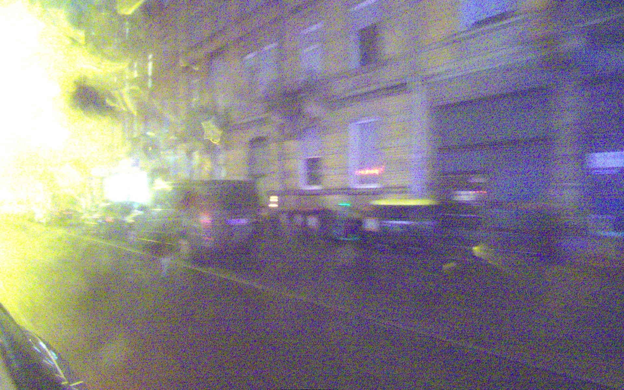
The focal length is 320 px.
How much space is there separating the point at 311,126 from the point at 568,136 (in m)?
7.23

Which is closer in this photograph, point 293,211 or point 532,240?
point 532,240

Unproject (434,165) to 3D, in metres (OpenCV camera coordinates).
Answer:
(3.34, -0.72, 8.54)

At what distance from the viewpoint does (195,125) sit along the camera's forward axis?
573 inches

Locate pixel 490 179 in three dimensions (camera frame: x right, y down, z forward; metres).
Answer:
(4.42, -0.34, 7.82)

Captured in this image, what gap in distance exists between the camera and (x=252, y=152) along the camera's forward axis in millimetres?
13855

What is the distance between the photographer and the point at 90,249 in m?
9.37

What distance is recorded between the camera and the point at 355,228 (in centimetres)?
1004

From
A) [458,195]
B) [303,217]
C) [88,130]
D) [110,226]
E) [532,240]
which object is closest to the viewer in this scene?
[532,240]

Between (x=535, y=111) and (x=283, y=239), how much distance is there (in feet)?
25.1

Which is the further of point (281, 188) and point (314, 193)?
point (281, 188)

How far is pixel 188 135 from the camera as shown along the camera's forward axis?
16.8 metres

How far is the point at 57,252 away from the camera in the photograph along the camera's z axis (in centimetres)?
889

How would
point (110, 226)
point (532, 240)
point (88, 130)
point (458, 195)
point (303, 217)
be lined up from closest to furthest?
point (532, 240)
point (458, 195)
point (303, 217)
point (110, 226)
point (88, 130)

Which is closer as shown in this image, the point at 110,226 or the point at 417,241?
the point at 417,241

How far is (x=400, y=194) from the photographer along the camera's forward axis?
29.9ft

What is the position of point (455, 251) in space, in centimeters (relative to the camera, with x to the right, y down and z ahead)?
(366, 138, 798)

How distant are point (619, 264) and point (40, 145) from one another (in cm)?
5119

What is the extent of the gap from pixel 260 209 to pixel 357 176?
3.64 meters

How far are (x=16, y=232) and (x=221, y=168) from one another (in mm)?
9215

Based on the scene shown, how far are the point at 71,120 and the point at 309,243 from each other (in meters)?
29.8

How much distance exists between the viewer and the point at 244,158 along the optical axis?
536 inches

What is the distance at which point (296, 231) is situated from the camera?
11.0 meters
